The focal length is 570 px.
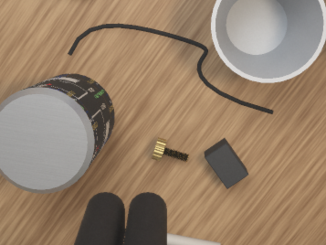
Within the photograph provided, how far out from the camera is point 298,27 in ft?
1.445

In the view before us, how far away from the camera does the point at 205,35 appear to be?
476mm

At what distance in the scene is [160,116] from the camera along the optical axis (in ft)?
1.608

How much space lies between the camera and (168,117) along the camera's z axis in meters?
0.490

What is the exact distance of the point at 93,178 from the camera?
19.81 inches

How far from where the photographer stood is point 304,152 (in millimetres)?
489
